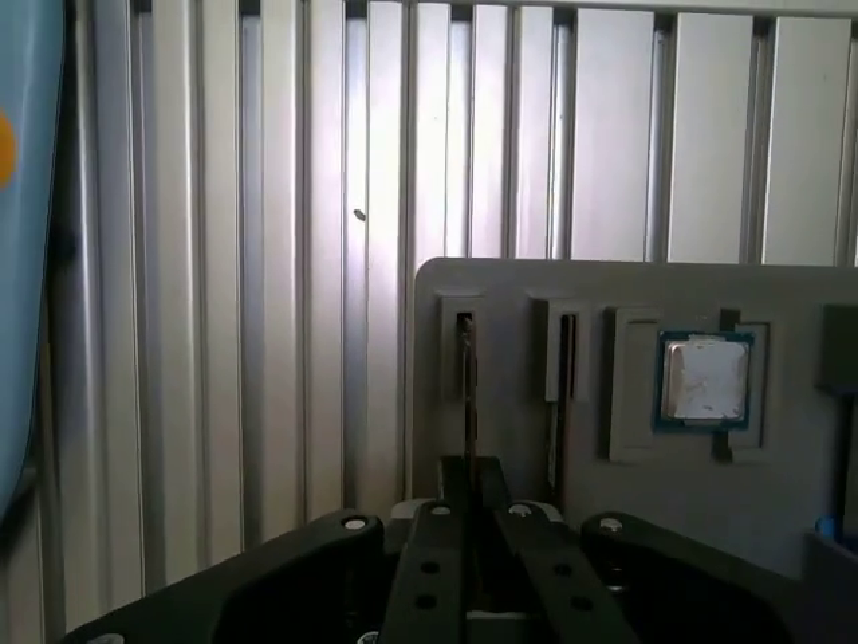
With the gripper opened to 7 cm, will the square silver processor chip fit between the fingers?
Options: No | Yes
Yes
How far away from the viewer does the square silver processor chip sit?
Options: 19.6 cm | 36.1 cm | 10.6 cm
19.6 cm
